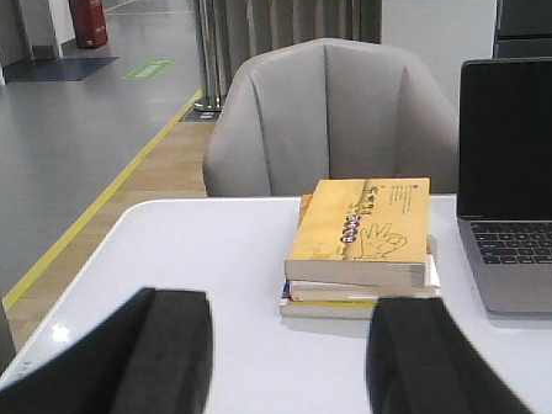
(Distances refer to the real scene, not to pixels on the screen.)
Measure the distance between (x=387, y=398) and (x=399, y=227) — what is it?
0.59 meters

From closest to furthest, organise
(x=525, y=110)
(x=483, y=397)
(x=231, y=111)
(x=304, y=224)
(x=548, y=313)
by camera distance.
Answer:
(x=483, y=397)
(x=548, y=313)
(x=304, y=224)
(x=525, y=110)
(x=231, y=111)

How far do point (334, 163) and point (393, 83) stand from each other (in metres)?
0.19

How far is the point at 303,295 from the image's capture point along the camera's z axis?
641 mm

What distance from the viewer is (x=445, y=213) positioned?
83.8 cm

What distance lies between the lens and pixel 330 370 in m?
0.57

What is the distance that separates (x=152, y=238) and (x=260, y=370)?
0.32 metres

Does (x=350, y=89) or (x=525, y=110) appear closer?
(x=525, y=110)

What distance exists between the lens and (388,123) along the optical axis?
112.7 cm

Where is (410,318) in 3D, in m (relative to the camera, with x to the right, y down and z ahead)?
(0.023, 0.019, 0.105)

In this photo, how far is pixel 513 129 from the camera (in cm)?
75.9

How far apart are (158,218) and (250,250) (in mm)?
176

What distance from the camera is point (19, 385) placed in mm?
81

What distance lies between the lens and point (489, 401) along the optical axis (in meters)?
0.08

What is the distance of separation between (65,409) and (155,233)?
0.78 meters

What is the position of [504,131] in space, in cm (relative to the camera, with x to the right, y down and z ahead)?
(29.1, -9.6, 76.1)

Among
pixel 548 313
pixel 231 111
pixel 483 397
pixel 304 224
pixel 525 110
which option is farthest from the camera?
pixel 231 111

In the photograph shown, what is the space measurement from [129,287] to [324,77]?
621mm

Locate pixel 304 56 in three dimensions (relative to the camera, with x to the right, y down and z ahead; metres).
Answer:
(0.056, -0.289, 1.153)

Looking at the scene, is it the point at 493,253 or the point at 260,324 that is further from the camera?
the point at 493,253

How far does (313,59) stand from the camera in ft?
3.79

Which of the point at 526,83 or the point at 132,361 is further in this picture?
the point at 526,83

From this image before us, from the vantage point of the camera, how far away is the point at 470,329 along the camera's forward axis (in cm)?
60.8
